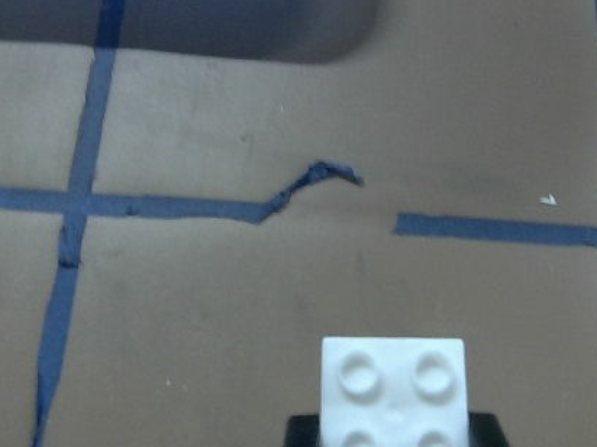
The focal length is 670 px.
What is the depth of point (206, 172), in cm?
29.1
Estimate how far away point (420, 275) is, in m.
0.284
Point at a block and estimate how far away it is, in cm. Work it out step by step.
Location: (391, 391)
Endpoints: (320, 413), (467, 413)
Apparent span = 467 - 320 = 147 px
Physical span ≈ 3.2 cm
Distance = focal length · physical span / apparent span = 670 · 3.2 / 147 = 14.6 cm
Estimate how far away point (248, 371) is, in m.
0.266
